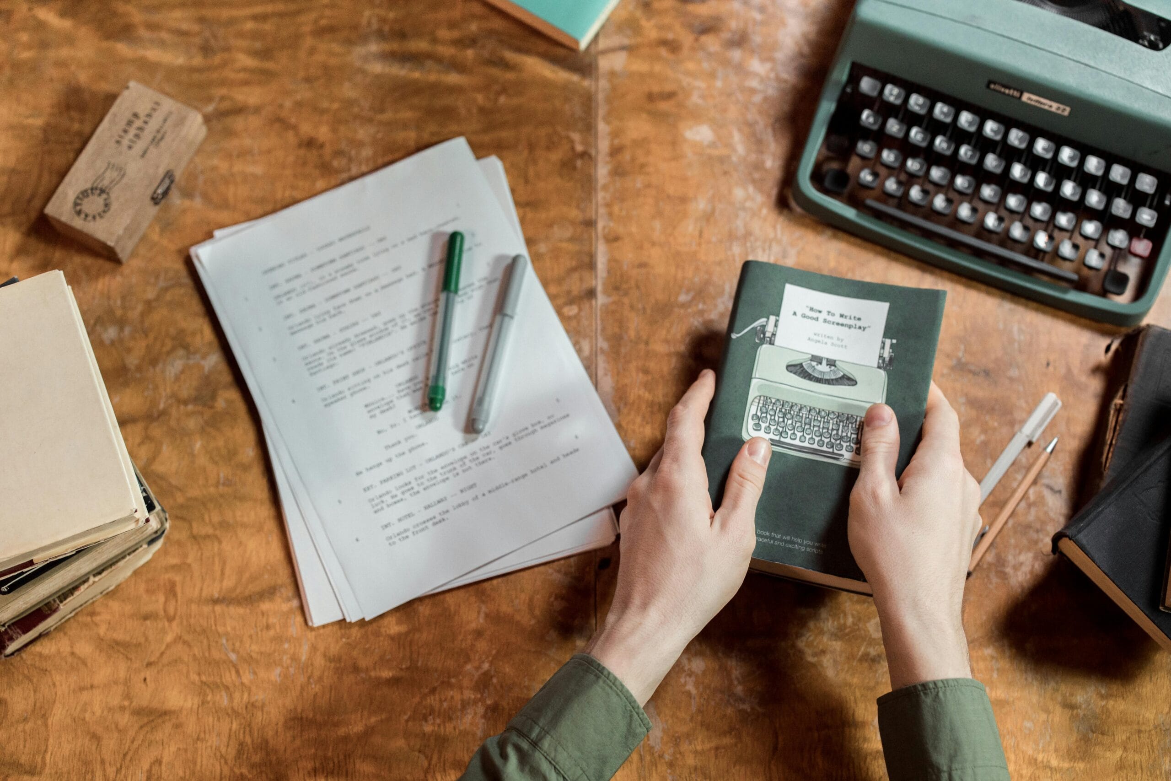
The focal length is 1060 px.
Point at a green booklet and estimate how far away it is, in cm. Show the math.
Pixel: (816, 403)
Endpoints: (783, 576), (840, 279)
Span in pixels = √((840 - 783)² + (576 - 279)²) = 302 px
Real span ≈ 20.8 cm
Distance from the camera = focal length · real span / span in pixels = 1060 · 20.8 / 302 = 73.0 cm
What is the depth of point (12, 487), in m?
0.600
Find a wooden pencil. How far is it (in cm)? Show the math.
Pixel: (1011, 505)
Endpoints: (967, 570), (1056, 438)
Span in pixels = √((1056 - 967)² + (570 - 438)²) = 159 px
Real span ≈ 11.2 cm
Distance from the camera = focal length · real span / span in pixels = 1060 · 11.2 / 159 = 74.7 cm
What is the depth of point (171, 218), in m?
0.801
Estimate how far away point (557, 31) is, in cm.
83.3
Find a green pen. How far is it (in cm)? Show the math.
Pixel: (444, 322)
Endpoints: (435, 411), (458, 231)
Span in pixels = √((458 - 435)² + (411 - 231)²) = 181 px
Real span ≈ 13.2 cm
Distance from the camera = focal length · real span / span in pixels = 1060 · 13.2 / 181 = 77.3 cm
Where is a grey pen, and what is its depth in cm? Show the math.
Pixel: (498, 347)
Endpoints: (477, 433), (521, 255)
Span in pixels = √((521 - 477)² + (433 - 255)²) = 183 px
Real span ≈ 13.3 cm
Distance from the camera = focal length · real span / span in pixels = 1060 · 13.3 / 183 = 77.0 cm
